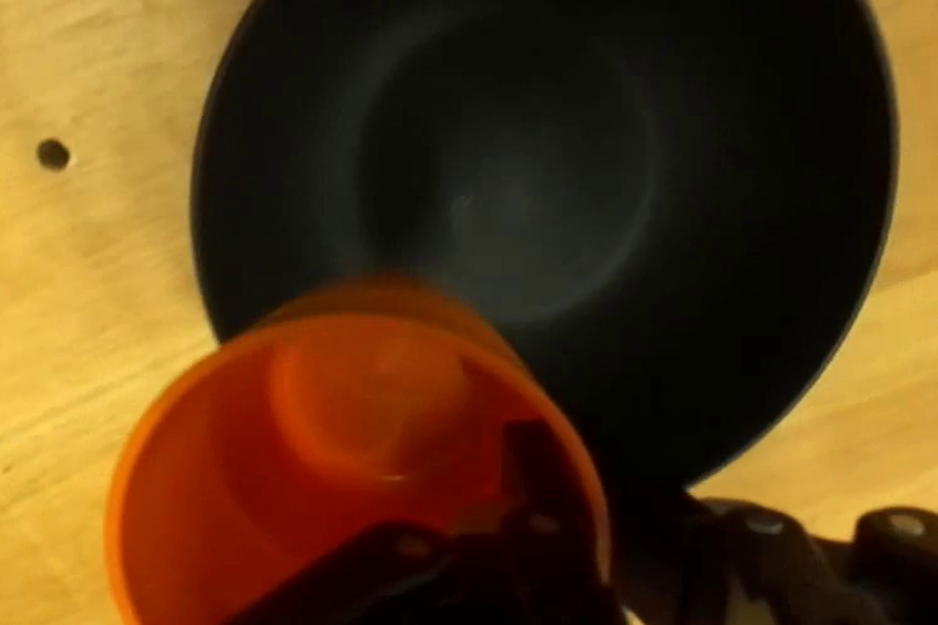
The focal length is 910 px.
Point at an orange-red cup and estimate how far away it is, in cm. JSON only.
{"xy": [321, 433], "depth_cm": 21.3}
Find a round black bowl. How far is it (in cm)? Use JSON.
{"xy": [565, 121], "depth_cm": 27.4}
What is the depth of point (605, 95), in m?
0.271
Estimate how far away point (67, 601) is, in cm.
33.9
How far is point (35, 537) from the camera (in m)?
0.326
